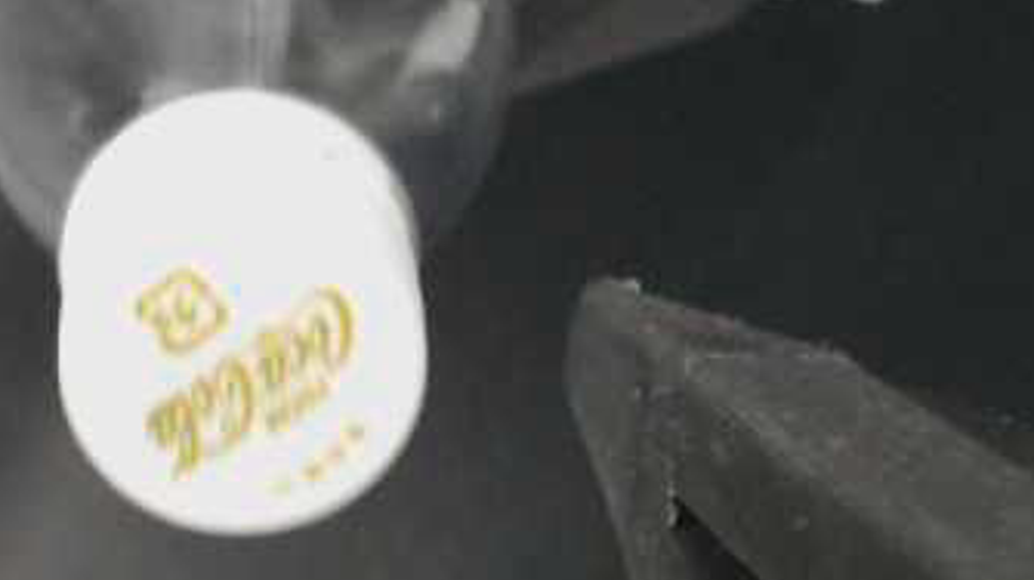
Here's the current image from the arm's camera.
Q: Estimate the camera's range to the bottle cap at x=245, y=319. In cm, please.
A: 16.9
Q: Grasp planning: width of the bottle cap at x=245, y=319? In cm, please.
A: 3.1
